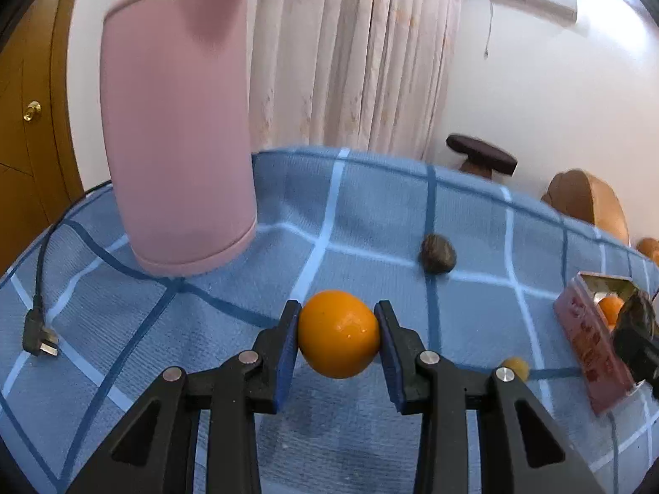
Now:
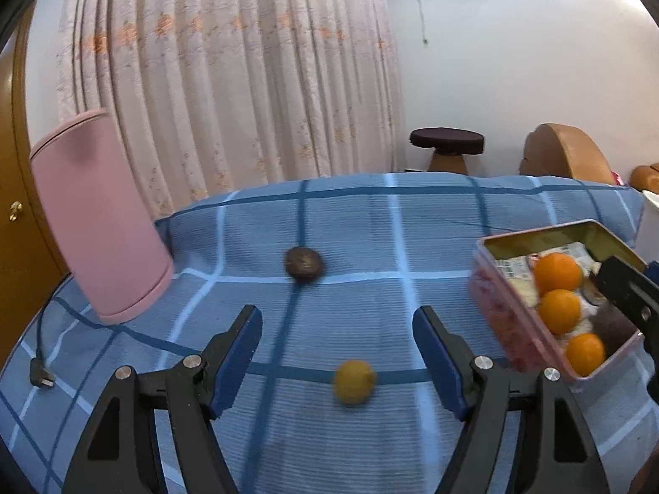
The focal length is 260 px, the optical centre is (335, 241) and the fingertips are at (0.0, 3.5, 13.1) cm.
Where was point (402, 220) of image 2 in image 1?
[513, 235]
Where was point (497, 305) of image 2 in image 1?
[585, 327]
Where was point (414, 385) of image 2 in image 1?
[539, 381]
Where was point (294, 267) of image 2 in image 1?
[437, 254]
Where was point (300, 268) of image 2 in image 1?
[442, 257]
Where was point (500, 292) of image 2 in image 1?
[591, 318]
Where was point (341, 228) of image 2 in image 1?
[465, 226]
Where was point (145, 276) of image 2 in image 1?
[233, 222]
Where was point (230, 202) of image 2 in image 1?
[349, 161]
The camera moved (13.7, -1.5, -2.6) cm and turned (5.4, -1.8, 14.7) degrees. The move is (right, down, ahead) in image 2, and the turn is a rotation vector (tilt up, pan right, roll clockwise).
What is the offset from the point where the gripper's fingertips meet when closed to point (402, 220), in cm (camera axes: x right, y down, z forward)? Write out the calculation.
In image 1: (513, 235)
Lens distortion: too large to triangulate
Depth ≈ 27.2 cm
Right of the camera ≈ 7.2 cm
Down from the camera ≈ -2.2 cm
From the fingertips = (right, down, depth) − fingertips = (7.2, -2.2, 27.2) − (0.0, 3.5, 13.1) = (7.2, -5.7, 14.1) cm
Between the fingers? no
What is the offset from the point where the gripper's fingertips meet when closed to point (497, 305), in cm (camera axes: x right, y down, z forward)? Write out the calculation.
In image 1: (585, 327)
Lens distortion: too large to triangulate
Depth ≈ 16.2 cm
Right of the camera ≈ 12.1 cm
Down from the camera ≈ 4.8 cm
From the fingertips = (right, down, depth) − fingertips = (12.1, 4.8, 16.2) − (0.0, 3.5, 13.1) = (12.1, 1.3, 3.1) cm
Between the fingers? no
